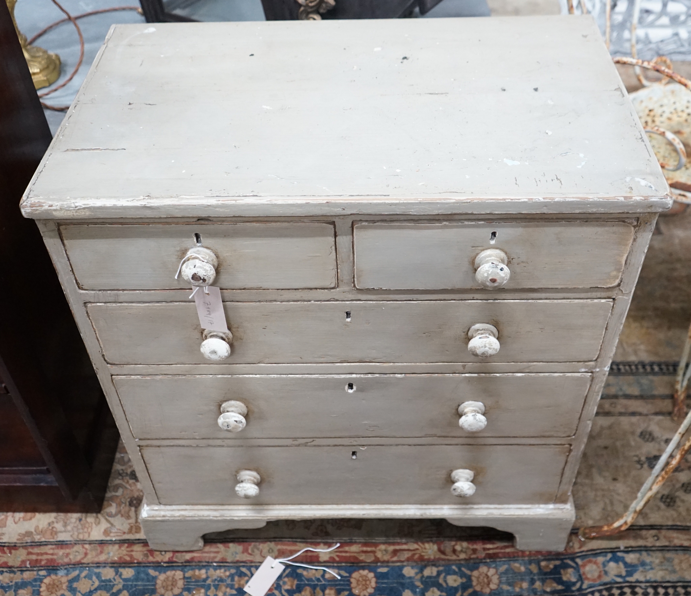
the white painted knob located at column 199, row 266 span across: 0.05 m
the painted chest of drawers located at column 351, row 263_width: 0.81 m
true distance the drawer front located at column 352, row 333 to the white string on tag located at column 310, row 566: 0.57 m
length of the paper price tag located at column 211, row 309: 0.06 m
